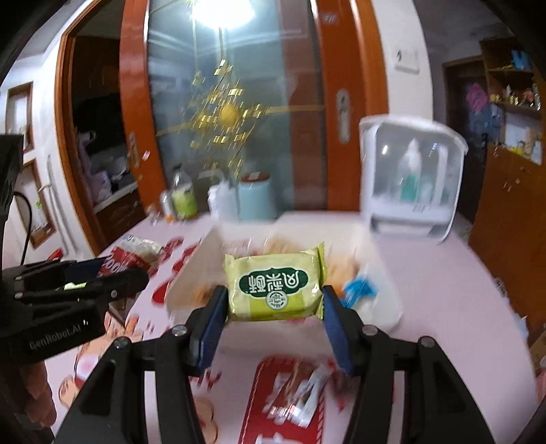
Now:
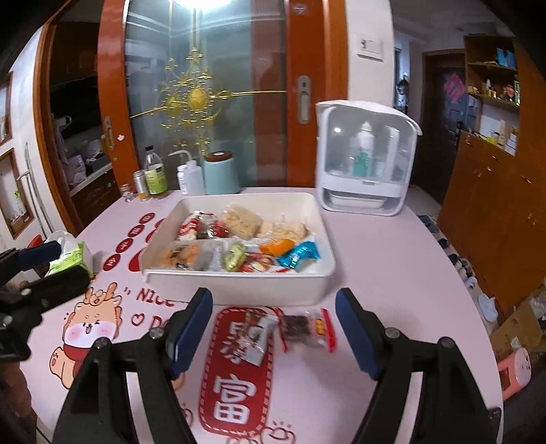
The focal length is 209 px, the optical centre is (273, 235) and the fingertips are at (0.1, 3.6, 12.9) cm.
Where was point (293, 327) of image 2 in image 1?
[349, 384]
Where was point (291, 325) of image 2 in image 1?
[347, 380]
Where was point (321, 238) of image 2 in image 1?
[378, 274]
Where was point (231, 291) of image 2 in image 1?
[275, 335]
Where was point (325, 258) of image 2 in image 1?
[385, 298]
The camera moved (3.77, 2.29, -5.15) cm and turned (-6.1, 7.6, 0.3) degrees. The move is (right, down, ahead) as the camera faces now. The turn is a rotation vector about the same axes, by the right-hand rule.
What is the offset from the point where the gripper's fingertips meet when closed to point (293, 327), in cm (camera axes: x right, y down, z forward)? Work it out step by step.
Same point in image 1: (349, 384)
Lens distortion: too large to triangulate
Depth by eye ≈ 27.8 cm
Right of the camera ≈ 2.9 cm
Down from the camera ≈ 13.2 cm
Offset = (right, down, depth) - fingertips = (2.9, 13.2, 27.8) - (0.1, 3.6, 12.9) = (2.8, 9.6, 14.9) cm
Is that point where the fingertips would close? no
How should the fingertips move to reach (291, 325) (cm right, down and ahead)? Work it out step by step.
Same point in image 1: (347, 380)
Lens distortion: too large to triangulate
Depth by eye ≈ 28.1 cm
Right of the camera ≈ 2.5 cm
Down from the camera ≈ 13.0 cm
Offset = (right, down, depth) - fingertips = (2.5, 13.0, 28.1) - (0.1, 3.6, 12.9) = (2.4, 9.4, 15.2) cm
Is that point where the fingertips would close? no
